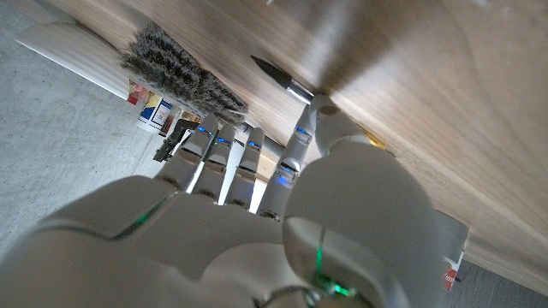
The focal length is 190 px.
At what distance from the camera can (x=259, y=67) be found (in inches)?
5.63

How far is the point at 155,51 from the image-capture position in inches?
6.71

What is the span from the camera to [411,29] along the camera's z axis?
0.069 m

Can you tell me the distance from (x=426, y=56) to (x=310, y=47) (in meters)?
0.051

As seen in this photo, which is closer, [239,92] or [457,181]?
[457,181]

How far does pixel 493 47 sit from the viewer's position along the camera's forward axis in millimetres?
62

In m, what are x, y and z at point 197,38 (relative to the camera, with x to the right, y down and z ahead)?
(-0.059, -0.089, 0.153)

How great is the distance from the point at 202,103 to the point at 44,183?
3.370 ft

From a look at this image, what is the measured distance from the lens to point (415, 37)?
0.230 ft

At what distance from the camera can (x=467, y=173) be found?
5.43 inches

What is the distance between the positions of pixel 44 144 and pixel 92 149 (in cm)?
26.6

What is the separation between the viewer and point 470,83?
0.076 meters

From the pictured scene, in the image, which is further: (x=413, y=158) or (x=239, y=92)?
(x=239, y=92)

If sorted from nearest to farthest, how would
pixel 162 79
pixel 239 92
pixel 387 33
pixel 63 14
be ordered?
1. pixel 387 33
2. pixel 162 79
3. pixel 239 92
4. pixel 63 14

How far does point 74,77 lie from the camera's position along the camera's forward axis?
686 millimetres

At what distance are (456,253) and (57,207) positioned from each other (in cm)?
143.2

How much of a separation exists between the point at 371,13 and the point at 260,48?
0.230 feet

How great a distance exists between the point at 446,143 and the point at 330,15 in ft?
0.342

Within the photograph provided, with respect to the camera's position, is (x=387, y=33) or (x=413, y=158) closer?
(x=387, y=33)

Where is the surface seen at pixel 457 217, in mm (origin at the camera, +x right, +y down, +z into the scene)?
(245, 72, 248)

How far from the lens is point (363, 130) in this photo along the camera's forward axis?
0.155m

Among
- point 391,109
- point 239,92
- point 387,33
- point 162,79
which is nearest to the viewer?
point 387,33

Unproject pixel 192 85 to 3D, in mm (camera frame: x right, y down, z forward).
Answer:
(-81, -70, 197)
